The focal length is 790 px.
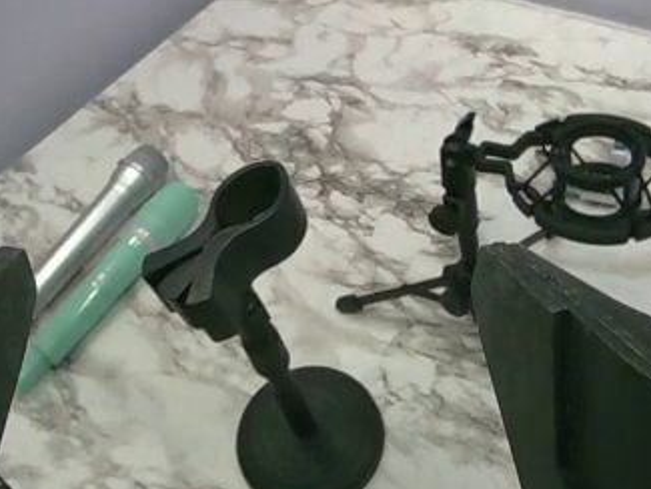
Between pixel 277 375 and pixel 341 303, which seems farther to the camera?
pixel 341 303

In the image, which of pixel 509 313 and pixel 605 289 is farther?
pixel 605 289

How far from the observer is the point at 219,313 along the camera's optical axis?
414mm

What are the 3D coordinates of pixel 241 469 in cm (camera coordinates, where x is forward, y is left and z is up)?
(59.7, 6.3, -16.5)

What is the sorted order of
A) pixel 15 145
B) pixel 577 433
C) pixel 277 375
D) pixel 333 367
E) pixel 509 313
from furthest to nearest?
pixel 15 145
pixel 333 367
pixel 277 375
pixel 509 313
pixel 577 433

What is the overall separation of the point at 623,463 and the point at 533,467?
0.035 meters

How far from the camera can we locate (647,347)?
94mm

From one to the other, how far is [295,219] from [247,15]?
61.6 cm

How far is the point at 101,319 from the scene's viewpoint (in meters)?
0.708

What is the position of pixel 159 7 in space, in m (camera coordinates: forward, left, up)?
(1.015, 0.222, 0.316)

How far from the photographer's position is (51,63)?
0.924m

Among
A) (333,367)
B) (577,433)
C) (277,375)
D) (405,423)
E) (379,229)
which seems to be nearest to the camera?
(577,433)

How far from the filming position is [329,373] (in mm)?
621

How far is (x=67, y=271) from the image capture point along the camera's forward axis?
738 mm

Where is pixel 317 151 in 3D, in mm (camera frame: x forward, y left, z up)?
(793, 9, 95)

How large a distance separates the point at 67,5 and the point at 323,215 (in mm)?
439

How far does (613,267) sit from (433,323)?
5.89 inches

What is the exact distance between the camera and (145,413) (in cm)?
64.4

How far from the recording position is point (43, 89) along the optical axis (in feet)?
3.047

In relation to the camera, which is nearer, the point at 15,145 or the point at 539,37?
the point at 539,37

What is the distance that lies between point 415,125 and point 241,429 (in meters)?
0.352

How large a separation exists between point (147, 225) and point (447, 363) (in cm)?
29.7

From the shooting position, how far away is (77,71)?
956 millimetres
